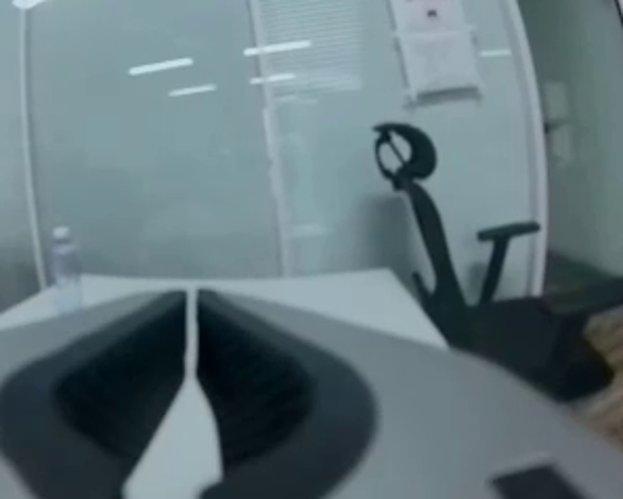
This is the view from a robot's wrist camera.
Estimate depth: the point at (401, 114). Report lengths in centimetres. 111.9 cm
Looking at this photo, what's the depth of the point at (133, 76) (centimetres)? 92.5 cm
What's the camera depth reading for the point at (252, 202) (centimetres)? 113.3 cm
Tell me how far it is between the point at (133, 116) and the point at (139, 143). Report lengths in centimetres. 11.3 cm
If you stretched a string from the point at (252, 202) straight to the point at (374, 252), how long would it be (centimetres)? 48.5 cm
For this image, is the camera closer to the point at (133, 116) or not, when compared with the point at (374, 252)? Yes
Say which is more distant from the camera: the point at (139, 143) or the point at (473, 133). The point at (473, 133)
